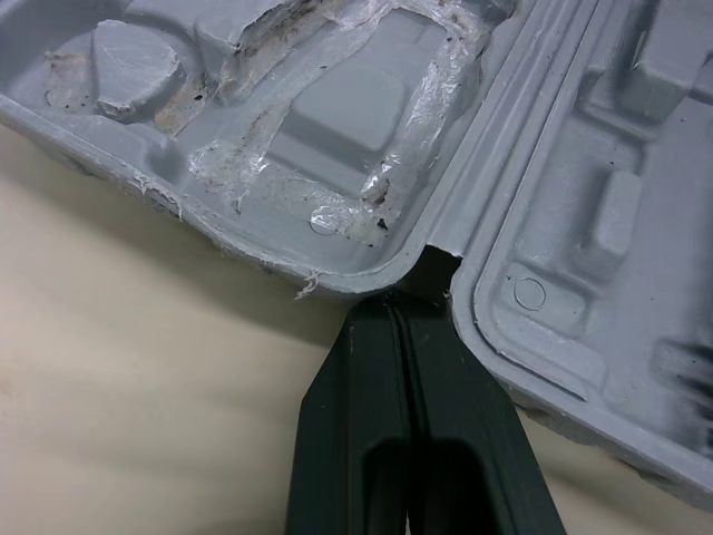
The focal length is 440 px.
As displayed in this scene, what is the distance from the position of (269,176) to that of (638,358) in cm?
9.7

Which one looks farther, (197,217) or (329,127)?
(329,127)

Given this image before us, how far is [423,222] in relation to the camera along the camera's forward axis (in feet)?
0.280

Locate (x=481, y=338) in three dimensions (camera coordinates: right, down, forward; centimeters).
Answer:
(2.4, 1.3, 8.1)

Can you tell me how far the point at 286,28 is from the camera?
0.385 feet

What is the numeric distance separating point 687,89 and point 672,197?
0.109 feet

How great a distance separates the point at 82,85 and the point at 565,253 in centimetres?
12.6

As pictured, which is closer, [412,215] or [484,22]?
[412,215]

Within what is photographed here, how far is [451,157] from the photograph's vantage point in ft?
0.307

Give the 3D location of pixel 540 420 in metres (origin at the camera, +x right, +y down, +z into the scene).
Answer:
(0.039, 0.032, 0.089)

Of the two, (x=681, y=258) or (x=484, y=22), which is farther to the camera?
(x=484, y=22)

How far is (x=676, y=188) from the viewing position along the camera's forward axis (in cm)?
12.2

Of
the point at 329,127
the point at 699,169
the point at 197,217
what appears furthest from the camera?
the point at 699,169

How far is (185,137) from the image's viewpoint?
10.8 cm

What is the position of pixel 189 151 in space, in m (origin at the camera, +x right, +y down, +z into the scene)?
(-0.040, -0.028, 0.107)

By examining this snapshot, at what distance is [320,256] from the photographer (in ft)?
0.318

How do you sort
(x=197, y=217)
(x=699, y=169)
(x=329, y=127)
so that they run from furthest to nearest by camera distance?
(x=699, y=169), (x=329, y=127), (x=197, y=217)

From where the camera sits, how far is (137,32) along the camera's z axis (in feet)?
0.351

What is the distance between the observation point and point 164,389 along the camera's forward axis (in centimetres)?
10.3

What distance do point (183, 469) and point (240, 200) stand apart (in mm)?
62

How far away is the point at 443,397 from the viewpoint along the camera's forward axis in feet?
0.200

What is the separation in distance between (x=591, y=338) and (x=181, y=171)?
10.3 centimetres

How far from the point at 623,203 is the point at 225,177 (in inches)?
3.88
